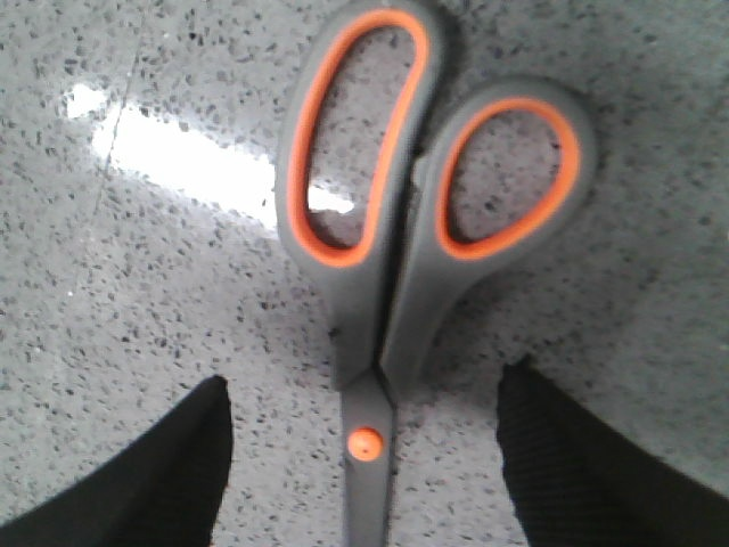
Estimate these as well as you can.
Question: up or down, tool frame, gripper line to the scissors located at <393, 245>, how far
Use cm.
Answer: up: 2.2

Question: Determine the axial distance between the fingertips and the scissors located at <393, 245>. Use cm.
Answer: 4.4

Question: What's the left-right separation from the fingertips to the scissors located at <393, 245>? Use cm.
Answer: right: 0.7

